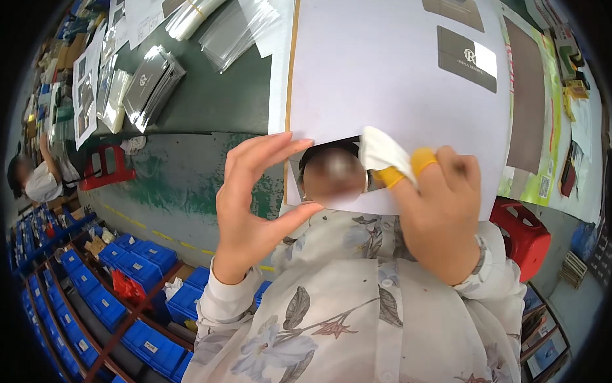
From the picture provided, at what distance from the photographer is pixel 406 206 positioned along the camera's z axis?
0.469 ft

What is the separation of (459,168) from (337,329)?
0.583 feet

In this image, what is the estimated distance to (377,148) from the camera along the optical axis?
15.7 centimetres

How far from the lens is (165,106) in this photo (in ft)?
0.656

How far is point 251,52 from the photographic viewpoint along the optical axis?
171 millimetres

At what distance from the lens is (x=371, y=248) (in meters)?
0.282

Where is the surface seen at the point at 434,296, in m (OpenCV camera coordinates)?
(0.140, 0.115, 0.164)

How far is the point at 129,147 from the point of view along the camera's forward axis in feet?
3.269

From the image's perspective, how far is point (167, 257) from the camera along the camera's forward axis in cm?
121.7

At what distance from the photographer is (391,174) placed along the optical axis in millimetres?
151

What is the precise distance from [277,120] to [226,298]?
0.218 metres

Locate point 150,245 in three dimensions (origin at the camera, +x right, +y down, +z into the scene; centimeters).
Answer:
(-134.8, 45.5, 131.2)

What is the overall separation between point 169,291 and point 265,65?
1605 mm

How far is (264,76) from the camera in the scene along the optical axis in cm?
17.9

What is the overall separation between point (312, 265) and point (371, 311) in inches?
5.32

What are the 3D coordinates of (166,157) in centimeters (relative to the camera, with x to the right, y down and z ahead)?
(-88.8, -21.7, 104.4)
